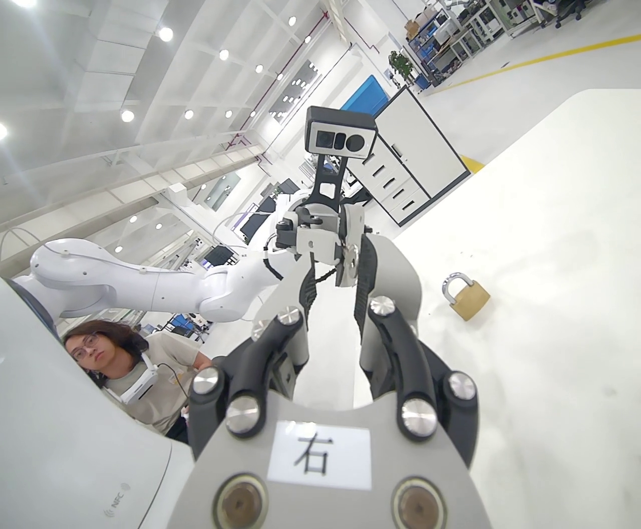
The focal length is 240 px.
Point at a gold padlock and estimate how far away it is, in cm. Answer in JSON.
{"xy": [470, 300], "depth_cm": 29.5}
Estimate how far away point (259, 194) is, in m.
6.301
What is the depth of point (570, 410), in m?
0.167
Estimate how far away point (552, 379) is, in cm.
19.1
